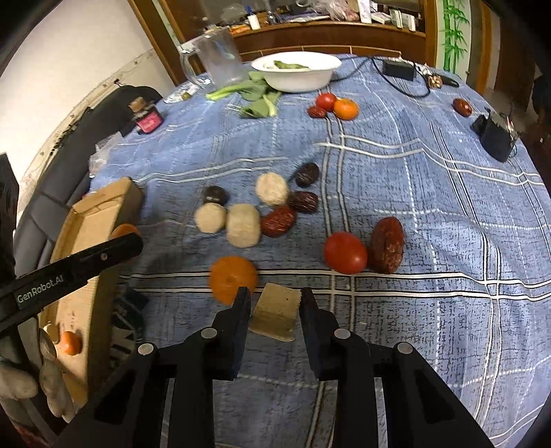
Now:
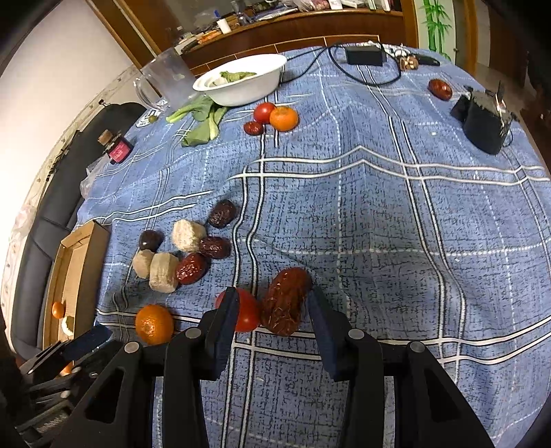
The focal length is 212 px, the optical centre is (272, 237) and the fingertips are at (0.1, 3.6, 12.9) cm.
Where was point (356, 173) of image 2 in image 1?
[419, 157]
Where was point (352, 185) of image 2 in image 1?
[416, 166]
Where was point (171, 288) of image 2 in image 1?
[253, 241]
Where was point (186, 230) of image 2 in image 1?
[276, 183]
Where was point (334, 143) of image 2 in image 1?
[395, 135]
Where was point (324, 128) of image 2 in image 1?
[385, 122]
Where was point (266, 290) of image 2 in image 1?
[362, 238]
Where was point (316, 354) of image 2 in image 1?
[409, 291]
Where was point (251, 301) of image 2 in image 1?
[361, 242]
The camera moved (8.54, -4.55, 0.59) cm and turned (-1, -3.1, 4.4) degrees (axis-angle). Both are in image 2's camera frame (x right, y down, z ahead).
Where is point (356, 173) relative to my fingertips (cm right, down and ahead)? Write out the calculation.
In image 1: (419, 157)
Lens distortion: too large to triangulate
Depth ≈ 15.1 cm
Right of the camera ≈ 6.6 cm
Down from the camera ≈ -5.0 cm
Offset = (right, down, depth) - fingertips = (6.6, -5.0, 15.1) - (0.1, 3.6, 12.9) = (6.5, -8.6, 2.2) cm
Between the fingers? no
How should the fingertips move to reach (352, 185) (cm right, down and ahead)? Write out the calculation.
In image 1: (416, 166)
Lens distortion: too large to triangulate
Depth ≈ 15.3 cm
Right of the camera ≈ 6.2 cm
Down from the camera ≈ -4.0 cm
Offset = (right, down, depth) - fingertips = (6.2, -4.0, 15.3) - (0.1, 3.6, 12.9) = (6.1, -7.6, 2.4) cm
Between the fingers? no
